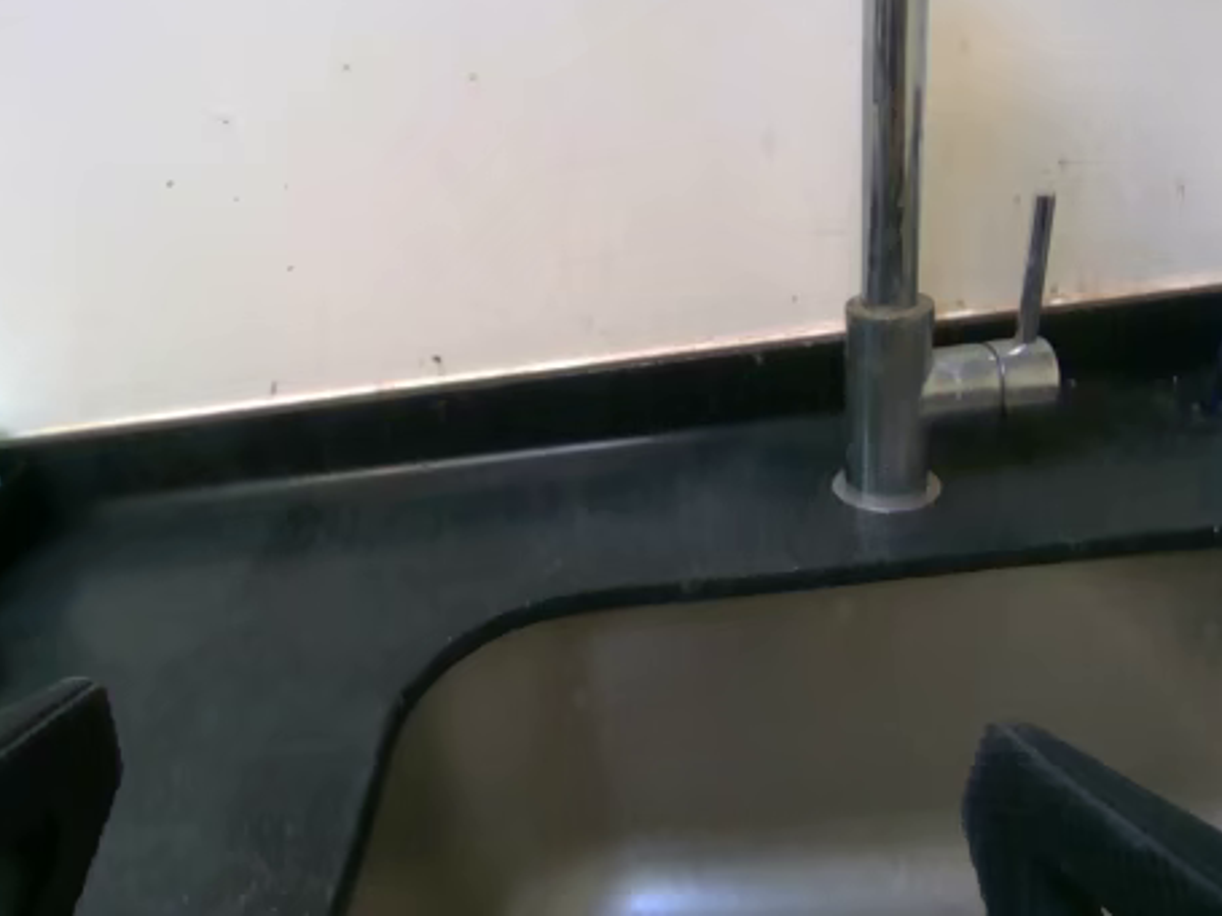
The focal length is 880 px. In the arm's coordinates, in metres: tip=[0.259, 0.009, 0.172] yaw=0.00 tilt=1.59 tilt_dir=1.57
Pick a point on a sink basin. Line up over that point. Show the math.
Sink basin: at (680, 758)
Spot straight below the gripper: below the image
Error right in the image ≈ 0.012 m
Error up in the image ≈ 0.219 m
Image right, in the arm's axes = (cos(yaw), sin(yaw)) = (cos(0.00), sin(0.00)) = (1.000, 0.000)
Image up, in the arm's axes = (-sin(yaw), cos(yaw)) = (0.000, 1.000)
Move = error right × image right + error up × image up = 0.012 × (1.000, 0.000) + 0.219 × (0.000, 1.000) = (0.012, 0.219) m
New position = tip + move = (0.259, 0.009) + (0.012, 0.219) = (0.271, 0.228) m
Length of the move = √(0.012² + 0.219²) = 0.219 m
Lined up before the move (within 0.02 m)? 0.219 ≥ 0.02, so no
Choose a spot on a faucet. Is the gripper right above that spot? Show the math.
Faucet: at (911, 382)
Spot straight below the gripper: below the image
Error right in the image ≈ 0.133 m
Error up in the image ≈ 0.273 m
Image right, in the arm's axes = (cos(yaw), sin(yaw)) = (cos(0.00), sin(0.00)) = (1.000, 0.000)
Image up, in the arm's axes = (-sin(yaw), cos(yaw)) = (0.000, 1.000)
Move = error right × image right + error up × image up = 0.133 × (1.000, 0.000) + 0.273 × (0.000, 1.000) = (0.133, 0.273) m
New position = tip + move = (0.259, 0.009) + (0.133, 0.273) = (0.392, 0.282) m
Length of the move = √(0.133² + 0.273²) = 0.304 m
Lined up (within 0.02 m)? 0.304 ≥ 0.02, so no
